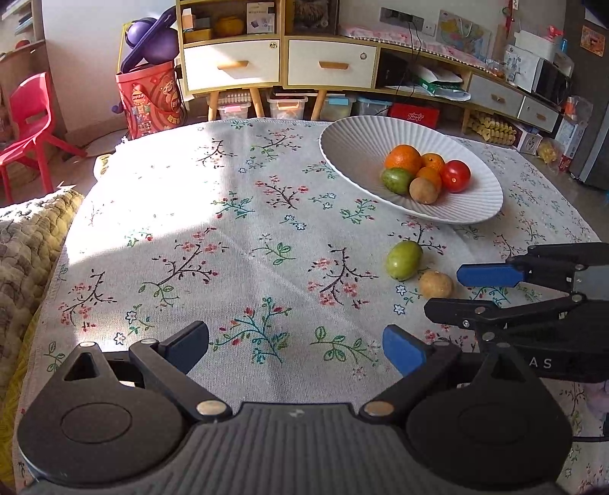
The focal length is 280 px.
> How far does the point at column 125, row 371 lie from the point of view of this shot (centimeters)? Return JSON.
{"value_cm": 8.3}
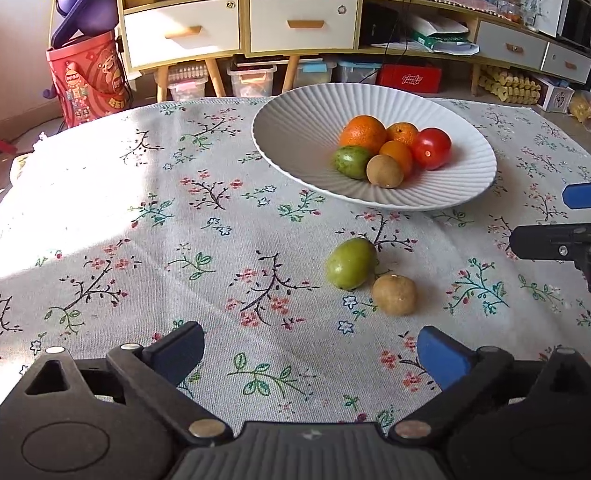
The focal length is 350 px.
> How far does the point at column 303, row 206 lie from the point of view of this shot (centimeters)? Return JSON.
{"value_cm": 26.6}
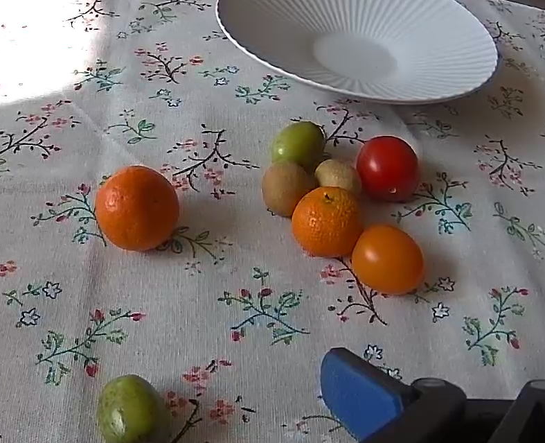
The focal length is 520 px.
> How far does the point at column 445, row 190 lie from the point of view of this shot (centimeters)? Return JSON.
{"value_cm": 29.9}
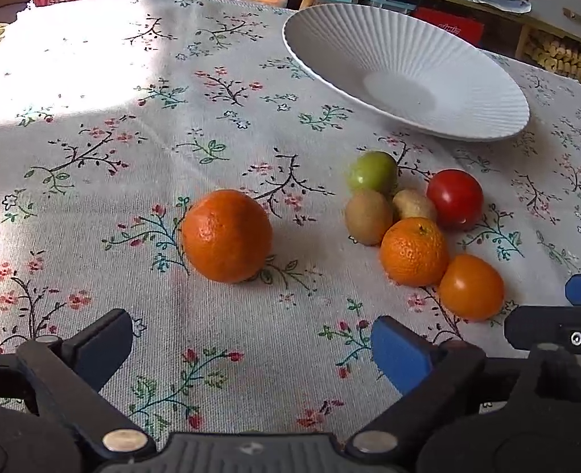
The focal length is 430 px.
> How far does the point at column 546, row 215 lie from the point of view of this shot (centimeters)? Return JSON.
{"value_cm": 27.8}
